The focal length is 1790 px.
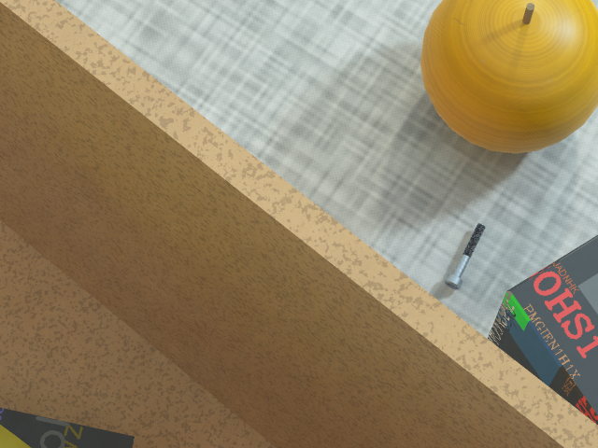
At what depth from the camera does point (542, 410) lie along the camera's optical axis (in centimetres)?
34.8

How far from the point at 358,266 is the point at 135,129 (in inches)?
2.35

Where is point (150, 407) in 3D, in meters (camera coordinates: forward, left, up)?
(0.569, 0.047, -0.058)

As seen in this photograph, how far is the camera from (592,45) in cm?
56.3

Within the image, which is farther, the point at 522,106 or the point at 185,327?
the point at 522,106

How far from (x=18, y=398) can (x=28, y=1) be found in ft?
0.727

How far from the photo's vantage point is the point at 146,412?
56.9cm

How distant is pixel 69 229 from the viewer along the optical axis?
51.9 cm

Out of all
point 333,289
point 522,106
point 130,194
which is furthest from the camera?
point 522,106

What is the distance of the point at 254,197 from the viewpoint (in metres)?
0.362

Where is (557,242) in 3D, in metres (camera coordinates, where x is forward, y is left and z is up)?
(0.592, -0.085, -0.006)

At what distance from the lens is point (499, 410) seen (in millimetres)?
356

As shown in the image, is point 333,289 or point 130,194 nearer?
point 333,289

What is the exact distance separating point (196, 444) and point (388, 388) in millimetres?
171

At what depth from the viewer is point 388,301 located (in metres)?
0.355

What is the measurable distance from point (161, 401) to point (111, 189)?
145 mm

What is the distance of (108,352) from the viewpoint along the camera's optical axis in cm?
57.5

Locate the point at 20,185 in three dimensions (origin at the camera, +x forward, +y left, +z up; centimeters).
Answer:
(51.9, 8.1, 1.1)

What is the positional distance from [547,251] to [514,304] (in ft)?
0.276

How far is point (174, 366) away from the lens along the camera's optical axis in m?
0.574

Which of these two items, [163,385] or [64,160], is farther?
[163,385]

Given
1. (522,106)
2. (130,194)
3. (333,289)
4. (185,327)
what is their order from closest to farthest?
(333,289) < (130,194) < (185,327) < (522,106)

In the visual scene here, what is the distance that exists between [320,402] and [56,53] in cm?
13.4
